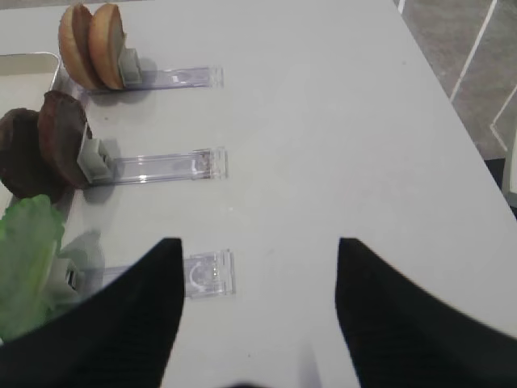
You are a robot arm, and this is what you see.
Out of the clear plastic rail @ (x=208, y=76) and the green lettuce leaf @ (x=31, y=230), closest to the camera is the green lettuce leaf.
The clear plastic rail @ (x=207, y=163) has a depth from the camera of 42.4 cm.
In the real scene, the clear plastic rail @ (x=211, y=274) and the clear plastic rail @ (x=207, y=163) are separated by 12.8 cm, point to point.
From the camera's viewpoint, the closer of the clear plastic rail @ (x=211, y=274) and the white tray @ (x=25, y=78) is the clear plastic rail.
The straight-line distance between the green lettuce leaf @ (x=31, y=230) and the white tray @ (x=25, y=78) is 31.1 cm.
